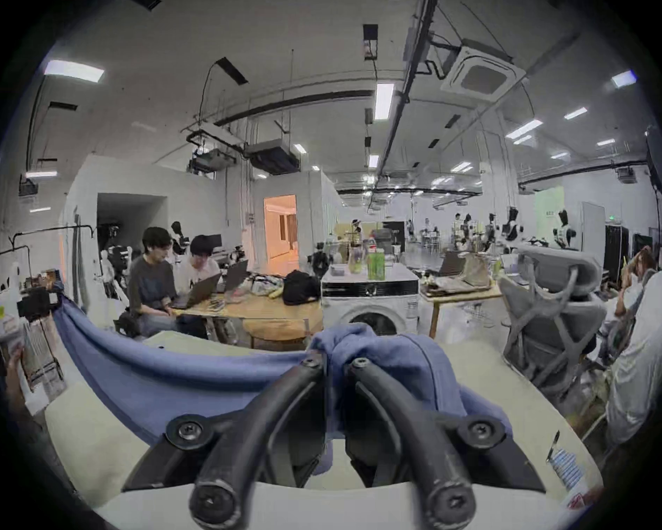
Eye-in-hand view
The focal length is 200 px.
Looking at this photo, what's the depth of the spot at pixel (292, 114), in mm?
Roughly 5133 mm from the viewpoint.

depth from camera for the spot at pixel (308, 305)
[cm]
Depth: 110.6 cm.

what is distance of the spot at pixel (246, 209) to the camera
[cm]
578.1 cm, roughly.

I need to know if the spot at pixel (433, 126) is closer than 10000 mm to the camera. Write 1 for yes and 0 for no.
1

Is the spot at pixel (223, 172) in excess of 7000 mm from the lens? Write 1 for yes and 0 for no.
0

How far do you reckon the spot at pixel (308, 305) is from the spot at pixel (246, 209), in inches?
Best guess: 223.1 in.

